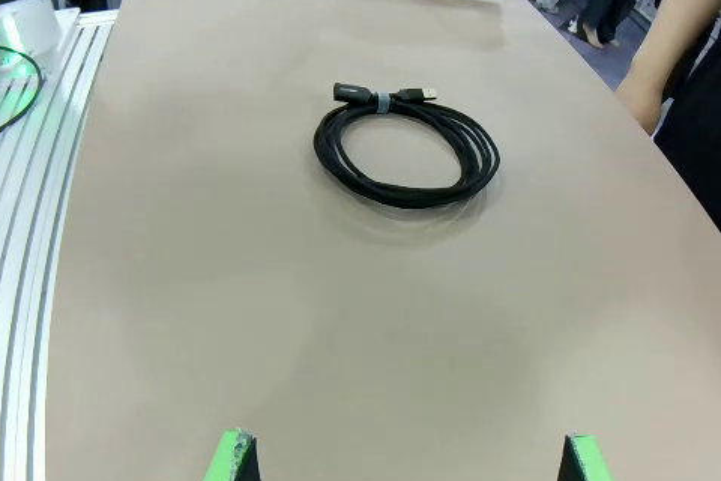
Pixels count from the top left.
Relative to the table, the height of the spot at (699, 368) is 0.0 centimeters.
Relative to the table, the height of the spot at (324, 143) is 1.7 centimeters.
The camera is 29.2 centimeters above the table.
